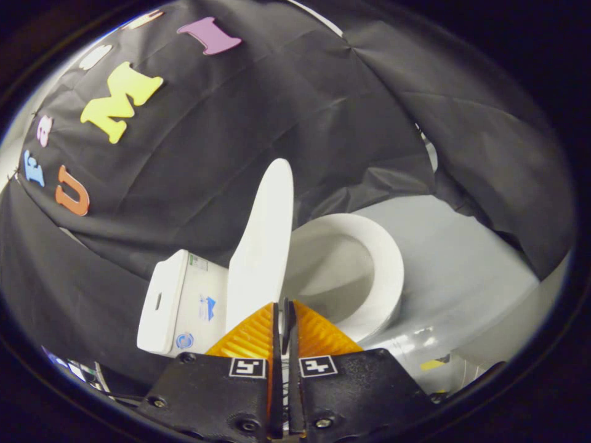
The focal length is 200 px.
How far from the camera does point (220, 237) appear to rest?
1.143 meters

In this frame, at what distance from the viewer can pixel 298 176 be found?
0.957 metres

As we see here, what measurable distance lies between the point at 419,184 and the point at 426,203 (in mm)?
120

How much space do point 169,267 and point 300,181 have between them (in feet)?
2.439

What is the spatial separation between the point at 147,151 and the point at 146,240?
667 mm

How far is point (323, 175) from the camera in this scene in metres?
0.967

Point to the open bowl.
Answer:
(332, 277)

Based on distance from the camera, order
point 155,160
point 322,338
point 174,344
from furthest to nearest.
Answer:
point 155,160 → point 174,344 → point 322,338

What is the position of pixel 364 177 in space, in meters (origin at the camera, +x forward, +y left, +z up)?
(0.957, -0.355, 0.259)

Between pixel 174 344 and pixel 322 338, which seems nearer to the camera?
pixel 322 338

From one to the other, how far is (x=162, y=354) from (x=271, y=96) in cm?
99.1

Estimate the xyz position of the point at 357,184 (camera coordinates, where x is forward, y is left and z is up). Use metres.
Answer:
(1.011, -0.333, 0.228)

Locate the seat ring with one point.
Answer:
[389, 271]

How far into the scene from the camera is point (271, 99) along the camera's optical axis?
0.643 m

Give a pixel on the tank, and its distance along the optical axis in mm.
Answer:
(178, 301), 387 mm

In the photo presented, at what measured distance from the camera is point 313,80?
55.1cm

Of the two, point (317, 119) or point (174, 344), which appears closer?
point (174, 344)

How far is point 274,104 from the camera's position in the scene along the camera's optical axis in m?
0.660

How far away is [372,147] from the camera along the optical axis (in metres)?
0.788

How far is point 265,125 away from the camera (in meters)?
0.728
